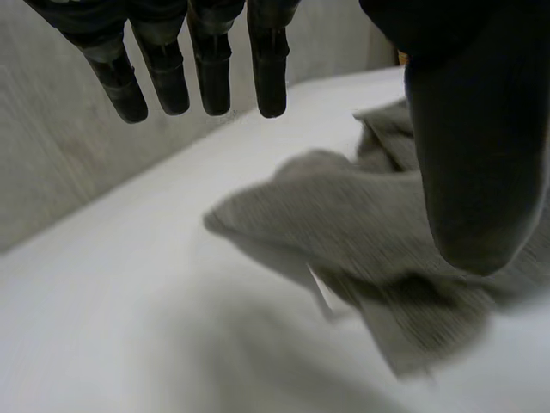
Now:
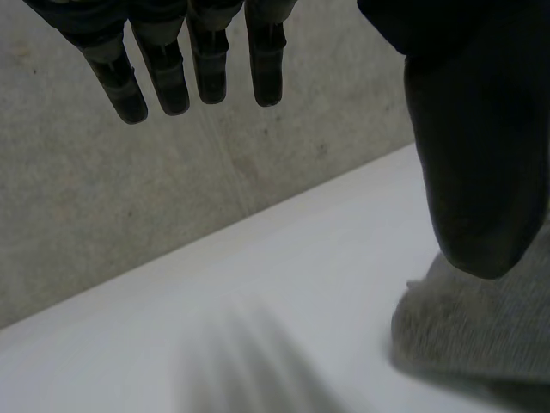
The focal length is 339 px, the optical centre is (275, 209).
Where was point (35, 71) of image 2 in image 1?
out of view
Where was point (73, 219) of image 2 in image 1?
out of view
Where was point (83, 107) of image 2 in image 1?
out of view
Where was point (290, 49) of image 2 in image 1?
hidden
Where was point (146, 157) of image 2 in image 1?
out of view
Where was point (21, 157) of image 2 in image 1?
out of view
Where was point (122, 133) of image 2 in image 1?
out of view
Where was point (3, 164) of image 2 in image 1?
out of view
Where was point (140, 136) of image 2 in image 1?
out of view
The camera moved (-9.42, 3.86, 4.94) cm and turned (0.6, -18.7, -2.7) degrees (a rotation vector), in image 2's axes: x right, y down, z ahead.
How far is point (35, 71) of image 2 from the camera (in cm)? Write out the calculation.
Match in image 1: out of view, so can't triangulate
Depth: about 51.3 cm
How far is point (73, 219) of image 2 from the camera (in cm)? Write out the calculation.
Match in image 1: out of view, so can't triangulate
Depth: about 56.7 cm
